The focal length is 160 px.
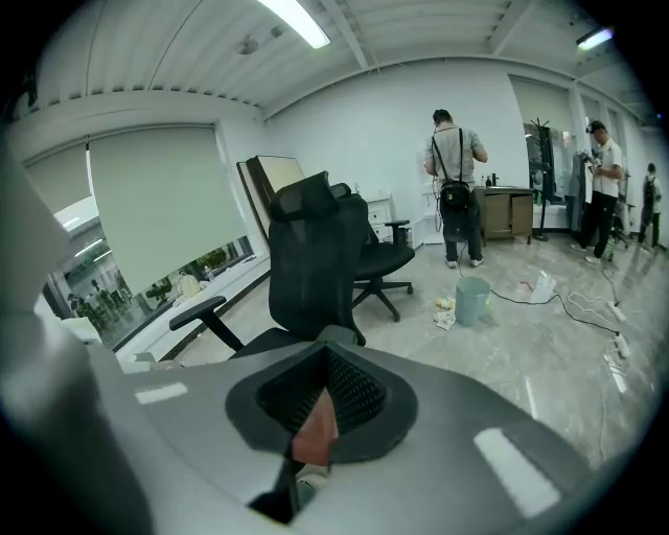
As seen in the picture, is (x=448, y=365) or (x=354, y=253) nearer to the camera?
(x=354, y=253)

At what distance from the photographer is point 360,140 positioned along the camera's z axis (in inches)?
81.36

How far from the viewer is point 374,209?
2.10 m

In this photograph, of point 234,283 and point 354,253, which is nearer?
point 354,253

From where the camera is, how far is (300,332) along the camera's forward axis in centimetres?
67.1

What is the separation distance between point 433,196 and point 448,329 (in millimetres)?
1761

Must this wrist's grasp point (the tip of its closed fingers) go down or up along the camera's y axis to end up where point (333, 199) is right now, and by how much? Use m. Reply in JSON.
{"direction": "up", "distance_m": 0.288}

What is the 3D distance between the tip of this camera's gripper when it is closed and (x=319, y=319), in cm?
51.8

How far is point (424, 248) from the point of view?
208.0cm

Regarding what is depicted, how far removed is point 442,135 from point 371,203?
3.973 ft

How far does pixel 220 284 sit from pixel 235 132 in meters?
2.38

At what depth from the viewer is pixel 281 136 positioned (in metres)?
2.46

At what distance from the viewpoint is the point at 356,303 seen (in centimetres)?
132.4

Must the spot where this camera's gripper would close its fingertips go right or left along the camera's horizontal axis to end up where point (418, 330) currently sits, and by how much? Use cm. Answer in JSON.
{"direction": "right", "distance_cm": 64.2}

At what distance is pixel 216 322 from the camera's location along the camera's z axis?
568mm

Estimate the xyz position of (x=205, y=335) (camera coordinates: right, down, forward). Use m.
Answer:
(-1.494, 0.870, 1.505)

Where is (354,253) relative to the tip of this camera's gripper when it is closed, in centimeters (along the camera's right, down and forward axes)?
(9.1, -8.7, 42.9)

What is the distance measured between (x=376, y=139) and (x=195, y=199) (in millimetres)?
2682

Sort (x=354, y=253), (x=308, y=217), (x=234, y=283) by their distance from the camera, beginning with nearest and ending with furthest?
(x=354, y=253) < (x=308, y=217) < (x=234, y=283)

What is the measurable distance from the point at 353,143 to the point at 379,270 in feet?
7.30

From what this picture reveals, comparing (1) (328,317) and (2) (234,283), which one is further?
(2) (234,283)

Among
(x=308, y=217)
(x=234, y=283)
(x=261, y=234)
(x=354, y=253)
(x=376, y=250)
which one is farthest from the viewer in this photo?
(x=261, y=234)

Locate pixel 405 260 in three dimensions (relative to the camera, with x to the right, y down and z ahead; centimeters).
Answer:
(51.8, -1.9, 103.7)

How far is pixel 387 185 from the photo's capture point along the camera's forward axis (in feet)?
7.33

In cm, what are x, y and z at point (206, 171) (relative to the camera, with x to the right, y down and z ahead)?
(-174.8, -129.4, 170.7)

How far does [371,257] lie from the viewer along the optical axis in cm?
117.2

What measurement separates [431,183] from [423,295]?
1.61 meters
